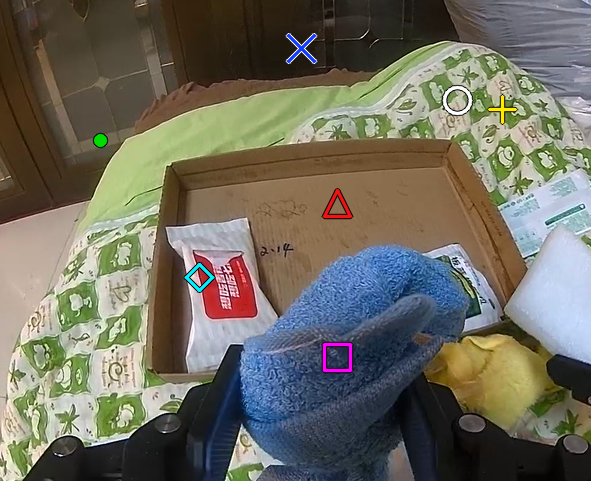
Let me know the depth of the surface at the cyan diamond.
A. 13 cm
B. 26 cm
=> B
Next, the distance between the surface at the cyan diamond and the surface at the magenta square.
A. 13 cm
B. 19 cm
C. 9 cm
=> B
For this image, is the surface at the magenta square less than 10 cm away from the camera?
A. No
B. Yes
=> B
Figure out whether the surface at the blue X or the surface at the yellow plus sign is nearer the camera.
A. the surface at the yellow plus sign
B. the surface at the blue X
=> A
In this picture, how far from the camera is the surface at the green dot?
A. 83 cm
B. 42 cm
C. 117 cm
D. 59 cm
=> C
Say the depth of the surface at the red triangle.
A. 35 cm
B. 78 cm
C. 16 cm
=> A
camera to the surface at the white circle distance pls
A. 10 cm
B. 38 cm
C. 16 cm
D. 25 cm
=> B
